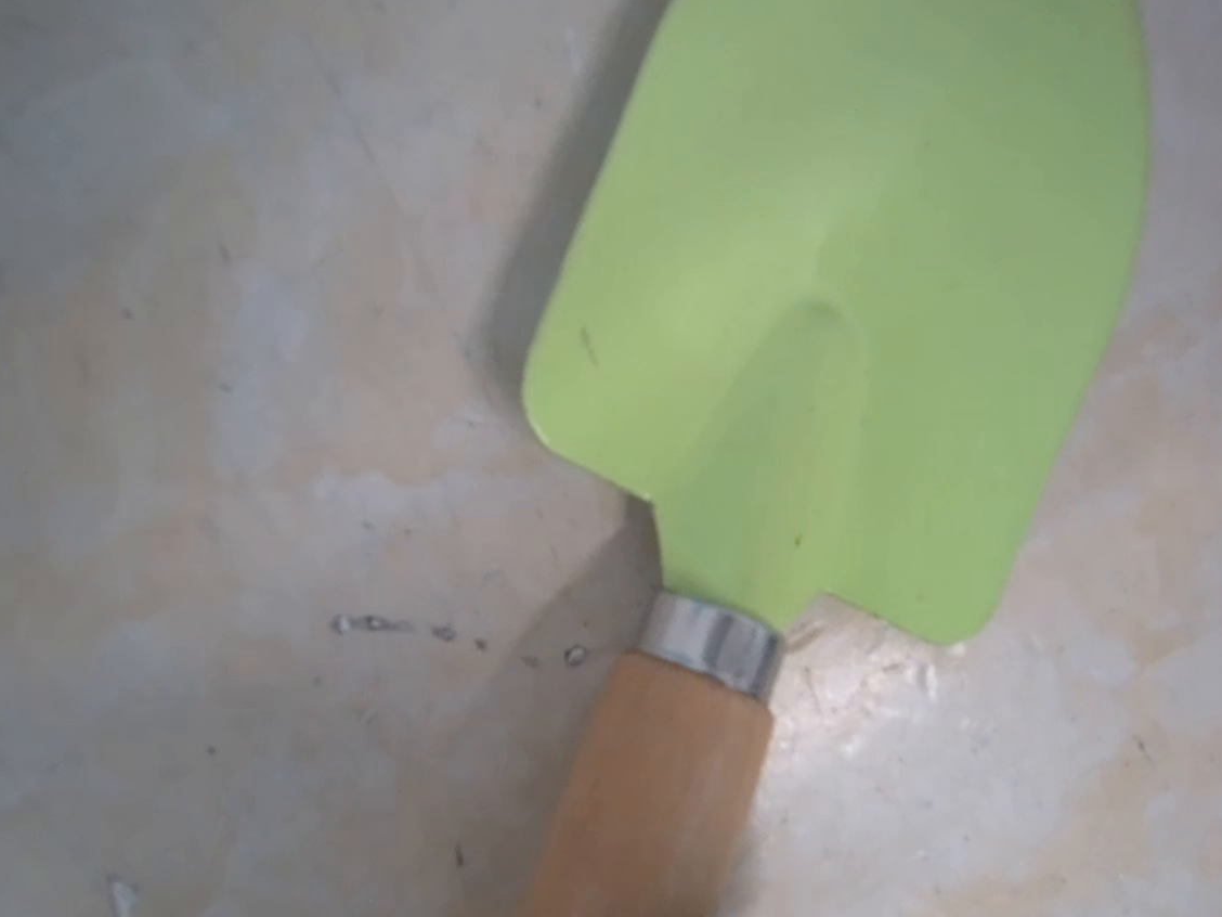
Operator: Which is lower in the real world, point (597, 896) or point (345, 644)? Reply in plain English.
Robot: It's point (345, 644).
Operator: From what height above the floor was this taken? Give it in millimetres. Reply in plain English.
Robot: The camera is at 97 mm.
